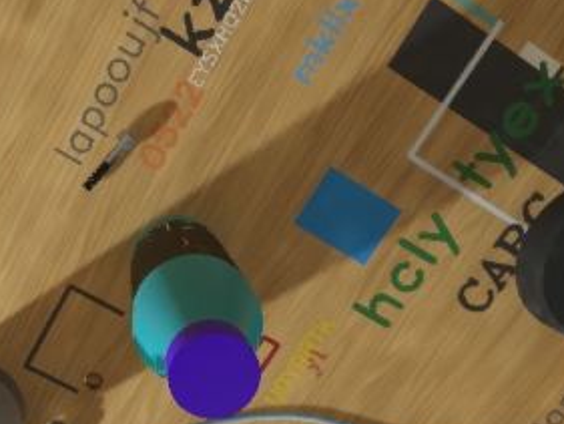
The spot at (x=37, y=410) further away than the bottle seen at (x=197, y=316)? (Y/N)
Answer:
Y
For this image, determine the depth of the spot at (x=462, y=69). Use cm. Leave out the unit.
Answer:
36.2
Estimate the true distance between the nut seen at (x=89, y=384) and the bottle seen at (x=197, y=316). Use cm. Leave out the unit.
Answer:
16.4
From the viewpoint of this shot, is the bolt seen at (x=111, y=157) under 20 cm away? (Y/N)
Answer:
N
